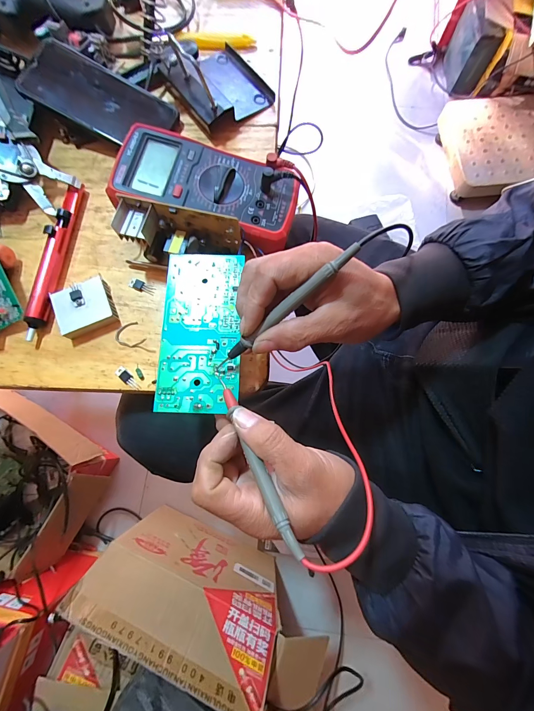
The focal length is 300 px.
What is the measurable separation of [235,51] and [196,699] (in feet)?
2.749

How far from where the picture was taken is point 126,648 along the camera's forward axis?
0.402 meters

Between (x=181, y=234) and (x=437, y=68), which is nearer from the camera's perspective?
(x=181, y=234)

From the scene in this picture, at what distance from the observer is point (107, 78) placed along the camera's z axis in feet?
1.133

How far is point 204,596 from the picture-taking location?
1.603 ft

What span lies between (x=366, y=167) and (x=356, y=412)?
0.965 metres

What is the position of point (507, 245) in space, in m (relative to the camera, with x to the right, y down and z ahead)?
(0.195, -0.089, 0.246)

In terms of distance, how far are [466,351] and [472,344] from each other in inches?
0.41

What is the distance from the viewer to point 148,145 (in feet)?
1.013

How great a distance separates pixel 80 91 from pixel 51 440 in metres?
0.619

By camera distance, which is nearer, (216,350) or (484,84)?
(216,350)

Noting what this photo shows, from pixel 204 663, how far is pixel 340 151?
1.323 meters

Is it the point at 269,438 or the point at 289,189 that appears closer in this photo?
the point at 269,438

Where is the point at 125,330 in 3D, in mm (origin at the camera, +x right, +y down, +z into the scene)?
(-148, -26, 316)

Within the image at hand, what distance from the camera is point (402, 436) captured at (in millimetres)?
360

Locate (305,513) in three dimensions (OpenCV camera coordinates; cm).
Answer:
(2.6, 10.5, 20.3)

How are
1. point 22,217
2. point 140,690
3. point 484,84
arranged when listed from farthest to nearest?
point 484,84
point 140,690
point 22,217

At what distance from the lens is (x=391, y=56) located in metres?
1.184

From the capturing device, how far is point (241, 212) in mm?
302

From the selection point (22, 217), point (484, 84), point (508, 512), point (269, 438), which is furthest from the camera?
point (484, 84)

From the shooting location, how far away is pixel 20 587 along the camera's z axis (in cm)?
57.8

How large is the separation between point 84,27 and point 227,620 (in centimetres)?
83.0

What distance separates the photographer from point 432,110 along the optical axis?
1.065 meters
